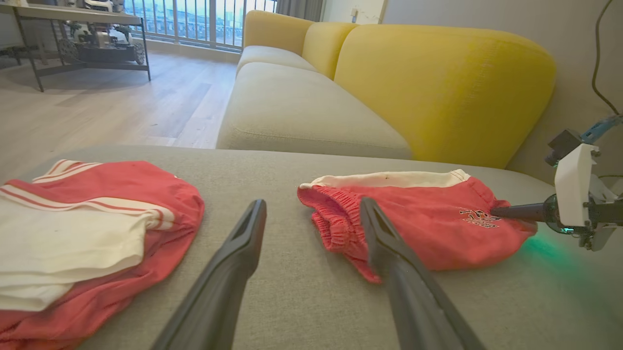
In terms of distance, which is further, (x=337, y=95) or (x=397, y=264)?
(x=337, y=95)

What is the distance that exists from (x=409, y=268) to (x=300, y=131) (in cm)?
58.3

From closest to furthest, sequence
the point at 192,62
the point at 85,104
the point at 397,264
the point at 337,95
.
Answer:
the point at 397,264, the point at 337,95, the point at 85,104, the point at 192,62

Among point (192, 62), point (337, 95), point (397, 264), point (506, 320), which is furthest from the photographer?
point (192, 62)

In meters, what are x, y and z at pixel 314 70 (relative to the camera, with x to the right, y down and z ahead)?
(0.016, -0.833, 1.708)

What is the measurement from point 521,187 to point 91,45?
10.350ft

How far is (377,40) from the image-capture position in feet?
3.546

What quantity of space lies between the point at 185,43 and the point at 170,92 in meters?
2.137

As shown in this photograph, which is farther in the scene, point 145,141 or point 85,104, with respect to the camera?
point 85,104

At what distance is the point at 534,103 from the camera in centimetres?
63.6

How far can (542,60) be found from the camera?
582 mm

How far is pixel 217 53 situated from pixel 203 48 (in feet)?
0.739

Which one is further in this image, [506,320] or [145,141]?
[145,141]

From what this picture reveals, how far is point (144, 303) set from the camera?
17.2 centimetres

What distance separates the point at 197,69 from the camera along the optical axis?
2614mm

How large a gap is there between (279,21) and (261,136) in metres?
2.441

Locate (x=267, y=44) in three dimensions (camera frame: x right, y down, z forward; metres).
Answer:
(-0.482, -1.530, 2.547)

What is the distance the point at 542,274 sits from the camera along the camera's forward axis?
273 millimetres

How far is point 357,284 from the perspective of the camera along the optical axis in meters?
0.218

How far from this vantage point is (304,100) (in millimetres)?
801

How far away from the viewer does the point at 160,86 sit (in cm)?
186.8

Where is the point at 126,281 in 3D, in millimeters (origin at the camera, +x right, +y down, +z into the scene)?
(-128, 66, 159)

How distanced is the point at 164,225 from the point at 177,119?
144.7 centimetres
